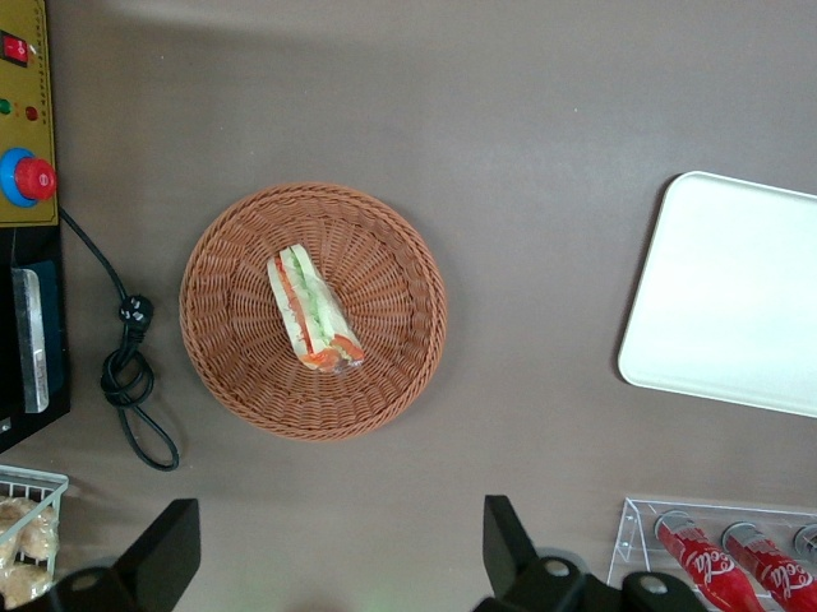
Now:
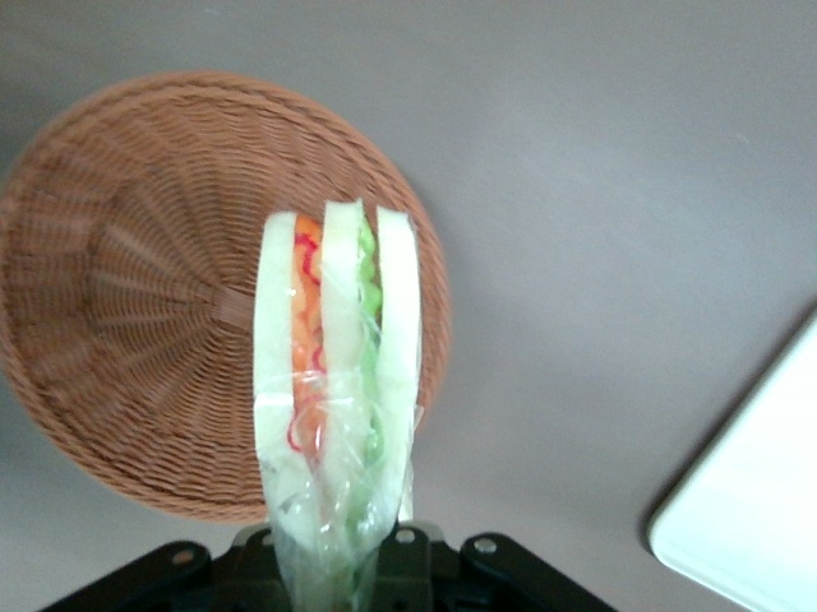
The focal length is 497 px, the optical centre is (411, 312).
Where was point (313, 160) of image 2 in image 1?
[335, 212]
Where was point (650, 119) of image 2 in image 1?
[516, 120]
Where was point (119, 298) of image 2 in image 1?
[252, 329]
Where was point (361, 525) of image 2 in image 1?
moved
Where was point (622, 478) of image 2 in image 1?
[588, 340]
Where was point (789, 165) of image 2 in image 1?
[609, 116]
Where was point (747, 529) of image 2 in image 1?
[681, 346]
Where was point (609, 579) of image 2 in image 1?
[607, 409]
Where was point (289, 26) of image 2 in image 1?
[297, 145]
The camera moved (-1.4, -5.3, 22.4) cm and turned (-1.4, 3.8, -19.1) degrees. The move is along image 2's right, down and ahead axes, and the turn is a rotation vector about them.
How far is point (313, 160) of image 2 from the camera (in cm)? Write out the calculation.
Match in image 1: (335, 212)
Lens distortion: small
Without the rotation = (335, 212) rotated by (1.4, -3.8, 19.1) degrees = (341, 173)
Shift in x = 341 - 313 = 28 px
Pixels from centre = 341 - 411 = -70 px
Depth = (focal length * move right - pixels from centre * move ahead) / shift = (497 * (-1.4) - (-70) * 22.4) / 28 = (-695.8 - (-1568)) / 28 = 872.2 / 28 = 31.2 cm
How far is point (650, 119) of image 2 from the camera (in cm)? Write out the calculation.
Match in image 1: (516, 120)
Lens distortion: small
Without the rotation = (516, 120) rotated by (1.4, -3.8, 19.1) degrees = (542, 149)
Shift in x = 542 - 650 = -108 px
Pixels from centre = 542 - 411 = 131 px
Depth = (focal length * move right - pixels from centre * move ahead) / shift = (497 * (-1.4) - 131 * 22.4) / (-108) = (-695.8 - 2934.4) / (-108) = -3630.2 / (-108) = 33.6 cm
